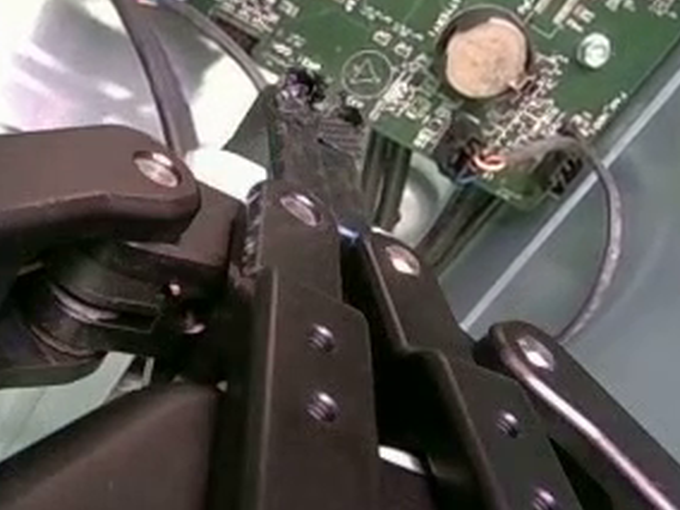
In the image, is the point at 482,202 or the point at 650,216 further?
the point at 482,202

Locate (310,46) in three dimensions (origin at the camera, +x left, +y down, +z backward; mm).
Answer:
(7, -50, -228)

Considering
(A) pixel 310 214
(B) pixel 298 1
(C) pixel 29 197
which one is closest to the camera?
(C) pixel 29 197

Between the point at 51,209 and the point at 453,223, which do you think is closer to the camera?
the point at 51,209

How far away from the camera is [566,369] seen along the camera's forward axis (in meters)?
0.126

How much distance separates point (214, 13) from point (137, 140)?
11.3 cm

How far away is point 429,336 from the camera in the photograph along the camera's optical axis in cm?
11.8

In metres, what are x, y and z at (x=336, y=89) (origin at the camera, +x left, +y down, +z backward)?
(0.001, -0.041, -0.233)

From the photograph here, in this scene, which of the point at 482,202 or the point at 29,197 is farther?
the point at 482,202

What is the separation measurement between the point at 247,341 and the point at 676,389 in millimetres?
130

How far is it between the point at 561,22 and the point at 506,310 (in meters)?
0.075

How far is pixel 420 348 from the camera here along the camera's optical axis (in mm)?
112

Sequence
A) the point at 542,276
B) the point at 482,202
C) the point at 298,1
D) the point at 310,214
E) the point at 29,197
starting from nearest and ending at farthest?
the point at 29,197, the point at 310,214, the point at 298,1, the point at 542,276, the point at 482,202

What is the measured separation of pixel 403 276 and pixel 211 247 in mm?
27

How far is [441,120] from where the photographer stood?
0.242 metres

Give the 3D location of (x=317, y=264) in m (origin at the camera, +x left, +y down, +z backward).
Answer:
(0.003, 0.001, -0.115)

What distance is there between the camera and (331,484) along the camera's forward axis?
77mm

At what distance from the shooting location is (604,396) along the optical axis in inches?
4.92

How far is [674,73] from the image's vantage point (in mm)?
237

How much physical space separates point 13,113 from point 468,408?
18.1 centimetres

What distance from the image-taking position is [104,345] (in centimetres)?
11.0

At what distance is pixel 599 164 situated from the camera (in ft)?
0.749
